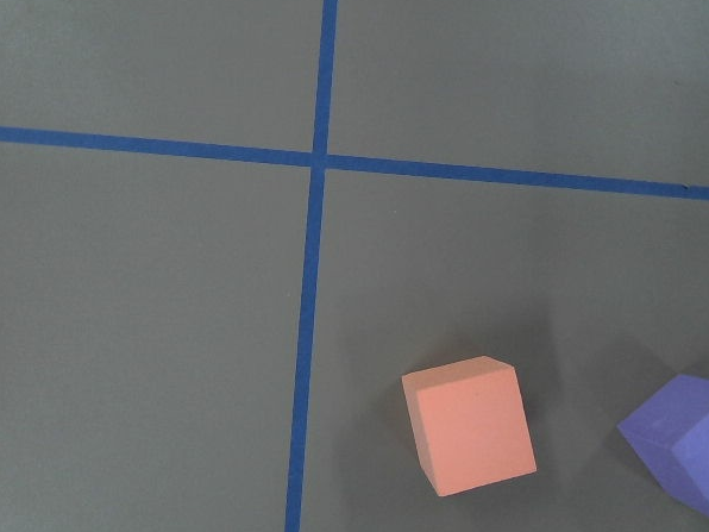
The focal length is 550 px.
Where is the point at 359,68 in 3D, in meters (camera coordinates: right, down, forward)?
(0.004, -0.138, 0.385)

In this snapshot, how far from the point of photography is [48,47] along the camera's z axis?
1.217ft

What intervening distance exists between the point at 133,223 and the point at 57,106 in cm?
9.4

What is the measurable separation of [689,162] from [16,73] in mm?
475

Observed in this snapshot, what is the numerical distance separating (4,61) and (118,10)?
0.08 metres

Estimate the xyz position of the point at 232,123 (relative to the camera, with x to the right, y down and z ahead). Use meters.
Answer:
(-0.083, -0.098, 0.377)

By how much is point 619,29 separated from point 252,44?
0.869ft

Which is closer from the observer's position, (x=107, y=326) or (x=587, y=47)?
(x=107, y=326)

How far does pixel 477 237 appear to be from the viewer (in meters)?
0.39

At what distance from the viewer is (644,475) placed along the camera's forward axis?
1.272 feet

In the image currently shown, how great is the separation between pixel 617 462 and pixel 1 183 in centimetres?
46.1

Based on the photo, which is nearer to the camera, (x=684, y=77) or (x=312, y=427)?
(x=312, y=427)

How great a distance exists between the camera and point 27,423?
360 millimetres

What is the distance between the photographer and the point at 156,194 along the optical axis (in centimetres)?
37.2

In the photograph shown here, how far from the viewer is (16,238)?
36.4cm

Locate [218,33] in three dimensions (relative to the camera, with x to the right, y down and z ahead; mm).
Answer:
(-94, -160, 379)

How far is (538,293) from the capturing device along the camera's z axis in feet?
1.27

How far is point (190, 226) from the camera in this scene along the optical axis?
0.37m

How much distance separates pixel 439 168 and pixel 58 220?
10.20 inches

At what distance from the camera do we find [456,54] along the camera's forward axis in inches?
15.34
